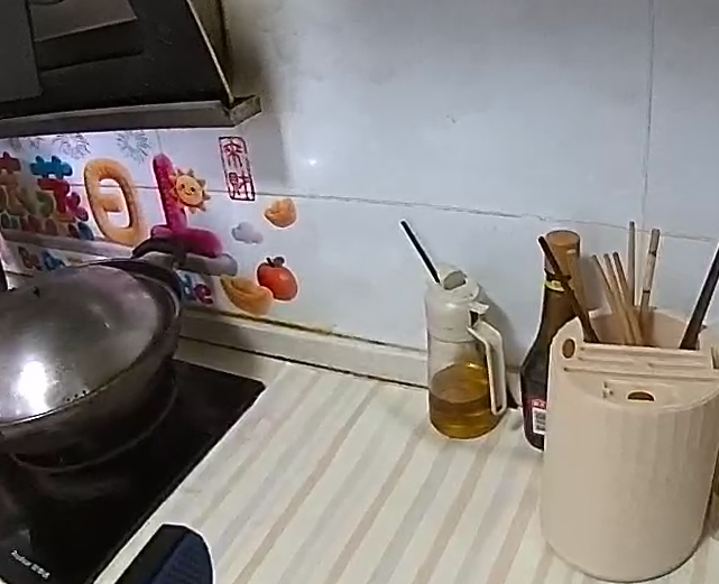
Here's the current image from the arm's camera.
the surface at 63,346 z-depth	68 cm
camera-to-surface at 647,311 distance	52 cm
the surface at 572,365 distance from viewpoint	48 cm
